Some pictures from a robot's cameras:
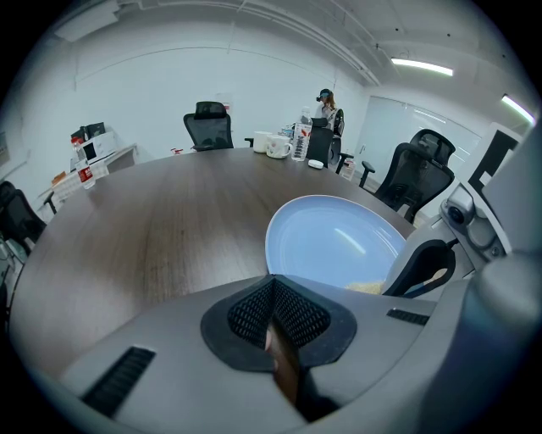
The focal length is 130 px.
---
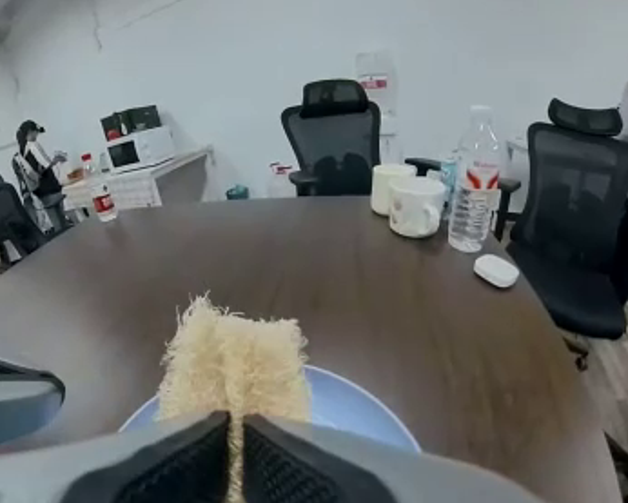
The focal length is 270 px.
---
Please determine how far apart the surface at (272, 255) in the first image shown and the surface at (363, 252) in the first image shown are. Around 15.7 centimeters, point to point.
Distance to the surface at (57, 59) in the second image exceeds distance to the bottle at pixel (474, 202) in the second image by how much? Just about 183.4 centimeters.
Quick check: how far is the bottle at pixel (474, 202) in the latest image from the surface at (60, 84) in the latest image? ~463.6 centimeters
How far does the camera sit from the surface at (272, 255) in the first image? It's 14.8 centimeters away.
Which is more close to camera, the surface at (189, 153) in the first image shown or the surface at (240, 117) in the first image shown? the surface at (189, 153) in the first image shown
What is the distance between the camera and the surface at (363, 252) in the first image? Roughly 18.4 centimeters.
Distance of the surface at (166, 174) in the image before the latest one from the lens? It's about 33.7 centimeters away.
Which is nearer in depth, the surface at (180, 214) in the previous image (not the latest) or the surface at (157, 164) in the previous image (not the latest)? I'd say the surface at (180, 214) in the previous image (not the latest).
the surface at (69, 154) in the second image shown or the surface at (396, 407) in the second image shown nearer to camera the surface at (396, 407) in the second image shown
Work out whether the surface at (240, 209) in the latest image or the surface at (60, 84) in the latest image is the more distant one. The farther one is the surface at (60, 84) in the latest image.
